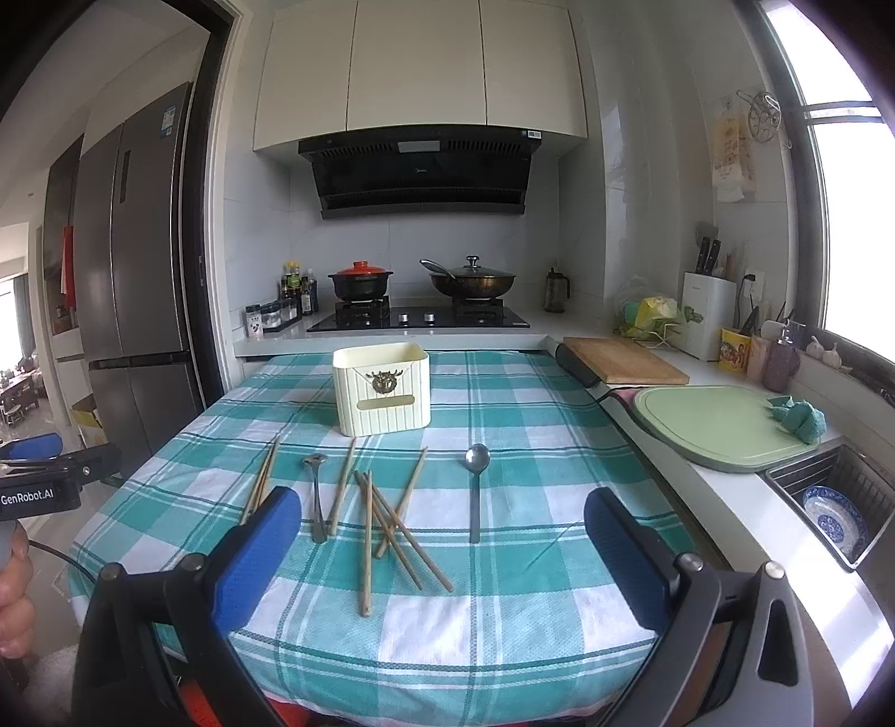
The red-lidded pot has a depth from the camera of 1.20 m.
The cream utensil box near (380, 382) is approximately 0.16 m in width.
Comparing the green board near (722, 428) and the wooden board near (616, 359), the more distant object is the wooden board.
